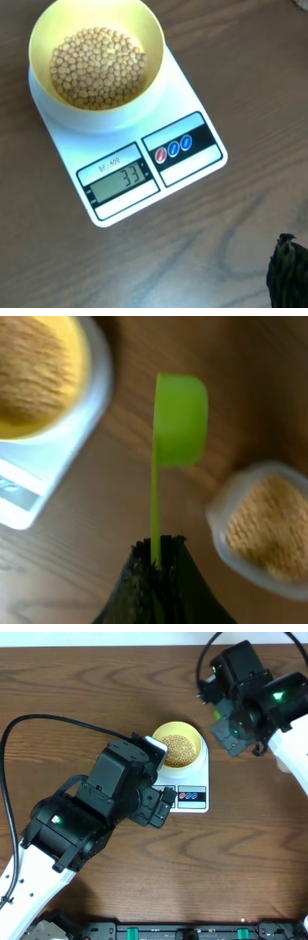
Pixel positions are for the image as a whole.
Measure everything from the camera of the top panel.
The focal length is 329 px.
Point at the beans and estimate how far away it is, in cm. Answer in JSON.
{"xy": [98, 63], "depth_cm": 31.9}
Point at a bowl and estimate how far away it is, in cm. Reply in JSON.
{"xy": [98, 115], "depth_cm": 27.8}
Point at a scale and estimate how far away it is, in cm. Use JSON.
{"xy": [65, 149], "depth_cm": 32.4}
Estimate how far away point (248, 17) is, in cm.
38.5
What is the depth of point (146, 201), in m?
0.321
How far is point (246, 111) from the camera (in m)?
0.358
